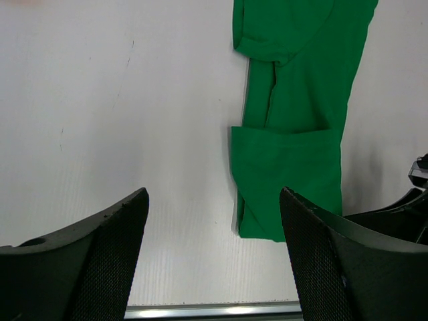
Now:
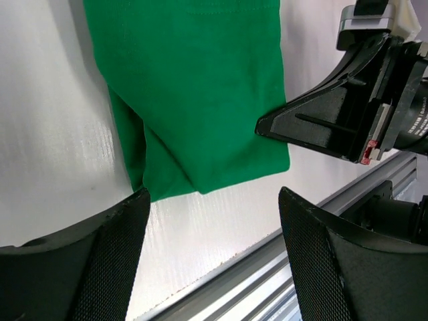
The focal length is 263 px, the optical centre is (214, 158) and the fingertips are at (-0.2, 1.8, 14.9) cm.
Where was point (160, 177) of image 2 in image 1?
[247, 225]
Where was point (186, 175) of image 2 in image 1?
[262, 231]
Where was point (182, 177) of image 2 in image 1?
[260, 229]
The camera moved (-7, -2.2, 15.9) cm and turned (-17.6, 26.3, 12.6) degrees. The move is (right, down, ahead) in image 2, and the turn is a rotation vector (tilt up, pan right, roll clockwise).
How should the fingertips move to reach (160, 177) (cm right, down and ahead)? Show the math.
Match in image 1: (247, 225)
Lens distortion: small
Without the rotation = (247, 225) rotated by (17.6, -26.3, -12.6) degrees = (129, 148)
Shift in x = 129 - 160 = -31 px
Pixels from centre = 129 - 214 = -85 px
Depth = (focal length * move right - pixels from centre * move ahead) / shift = (263 * (-7) - (-85) * 15.9) / (-31) = (-1841 - (-1351.5)) / (-31) = -489.5 / (-31) = 15.8 cm
Right of the camera = (x - centre x) * depth / focal length = (160 - 214) * 15.8 / 263 = -3.2 cm
Down from the camera = (y - centre y) * depth / focal length = (177 - 158) * 15.8 / 263 = 1.1 cm
Offset = (right, down, depth) - fingertips = (-3.2, 1.1, 15.8) - (-0.2, 1.8, 14.9) = (-3.0, -0.7, 0.9) cm
Between the fingers? maybe
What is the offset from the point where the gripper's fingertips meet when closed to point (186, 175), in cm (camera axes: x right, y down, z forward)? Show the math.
Match in image 1: (262, 231)
Lens distortion: small
Without the rotation = (262, 231) rotated by (17.6, -26.3, -12.6) degrees = (145, 150)
Shift in x = 145 - 186 = -41 px
Pixels from centre = 145 - 214 = -69 px
Depth = (focal length * move right - pixels from centre * move ahead) / shift = (263 * (-7) - (-69) * 15.9) / (-41) = (-1841 - (-1097.1)) / (-41) = -743.9 / (-41) = 18.1 cm
Right of the camera = (x - centre x) * depth / focal length = (186 - 214) * 18.1 / 263 = -1.9 cm
Down from the camera = (y - centre y) * depth / focal length = (175 - 158) * 18.1 / 263 = 1.2 cm
Offset = (right, down, depth) - fingertips = (-1.9, 1.2, 18.1) - (-0.2, 1.8, 14.9) = (-1.7, -0.6, 3.2) cm
Between the fingers? no
